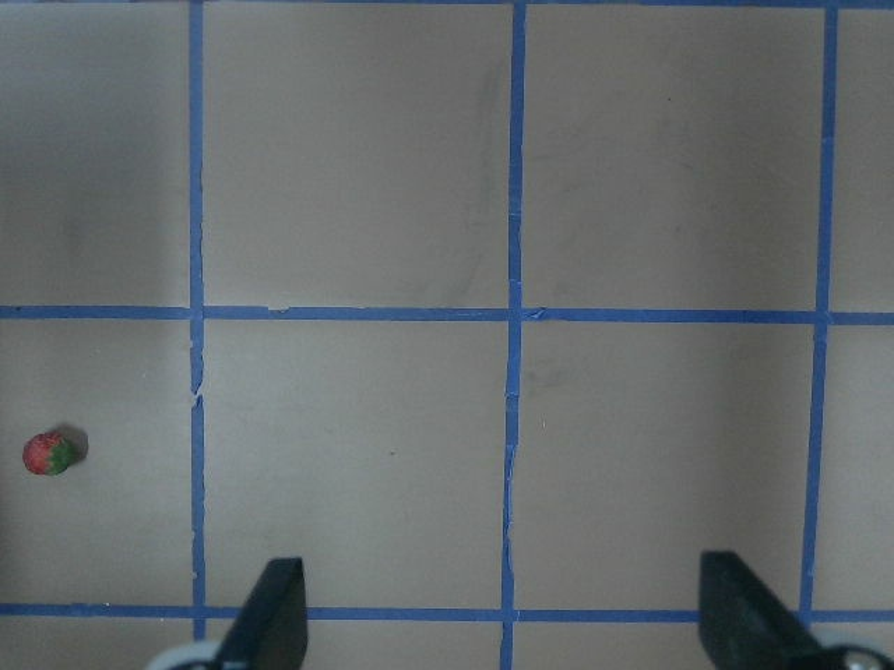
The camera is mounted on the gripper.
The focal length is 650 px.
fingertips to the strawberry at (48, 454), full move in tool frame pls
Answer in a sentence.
It's 0.313m to the left, 0.062m down and 0.311m forward in the gripper's frame.

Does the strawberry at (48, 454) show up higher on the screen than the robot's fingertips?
Yes.

